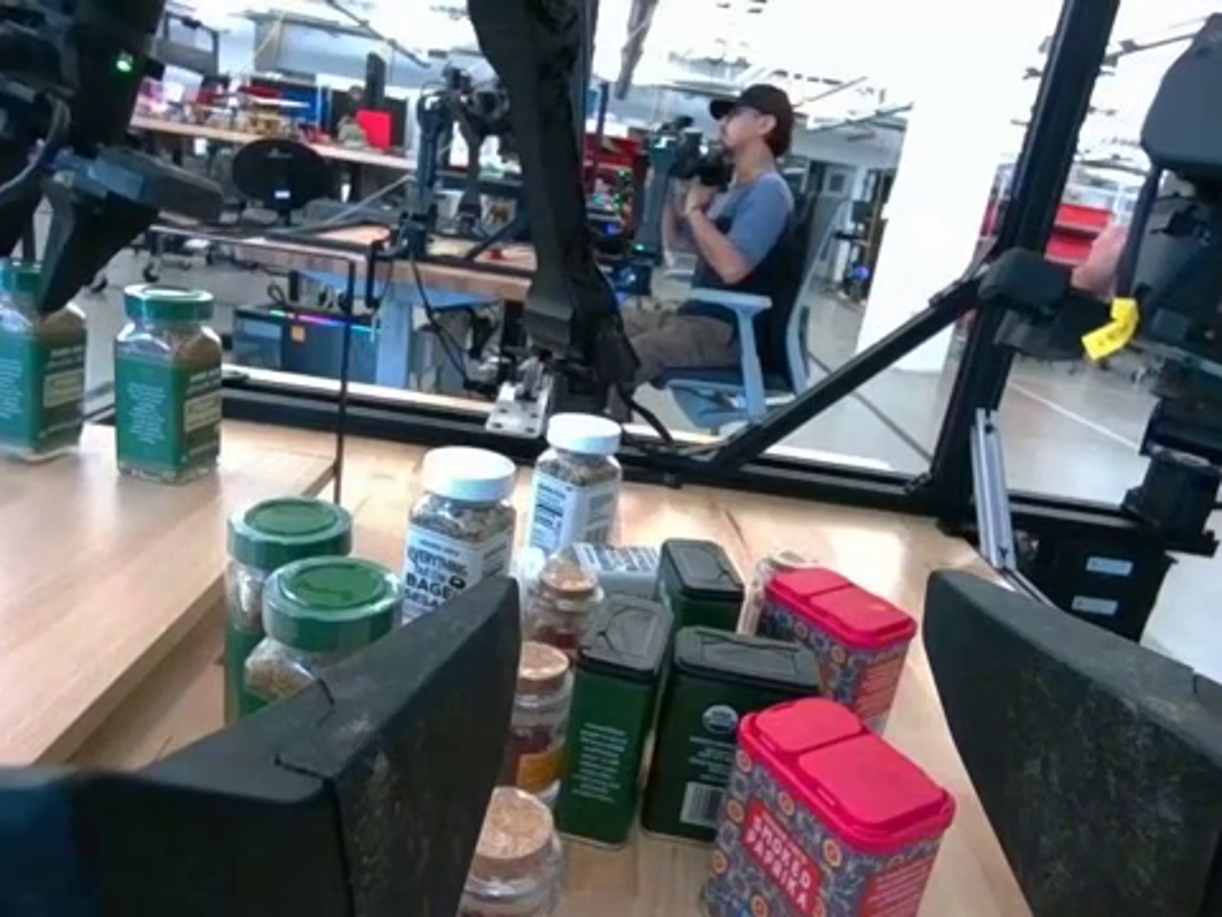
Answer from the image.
**If a photographer sorted just the green-lidded jar seen at (166, 347) and the green jar seen at (332, 599) into near and far layers, would the green-lidded jar seen at (166, 347) go in the foreground or the background?**
the background

**Suppose the green jar seen at (332, 599) were placed in the green-lidded jar seen at (166, 347)'s spot. Would it appear larger in the camera image than it does now?**
no

